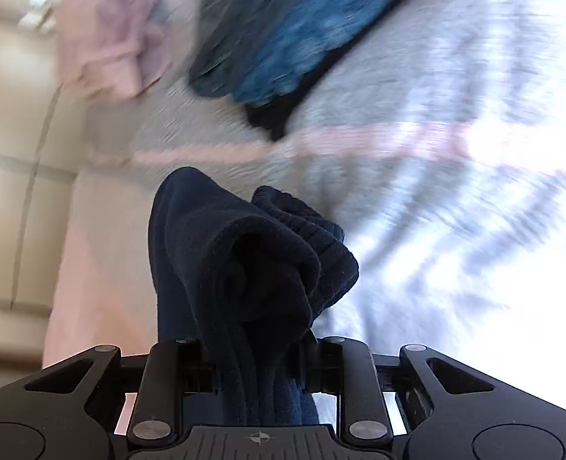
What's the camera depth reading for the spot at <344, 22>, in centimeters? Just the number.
23.3
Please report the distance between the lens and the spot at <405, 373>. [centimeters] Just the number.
8.2
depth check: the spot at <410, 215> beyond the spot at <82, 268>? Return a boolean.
False
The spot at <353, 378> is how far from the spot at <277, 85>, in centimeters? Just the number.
25.4
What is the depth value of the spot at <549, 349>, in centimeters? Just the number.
12.3
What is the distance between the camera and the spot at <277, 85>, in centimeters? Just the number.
27.9
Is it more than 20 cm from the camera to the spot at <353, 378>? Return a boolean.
False
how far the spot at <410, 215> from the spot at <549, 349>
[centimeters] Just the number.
10.1
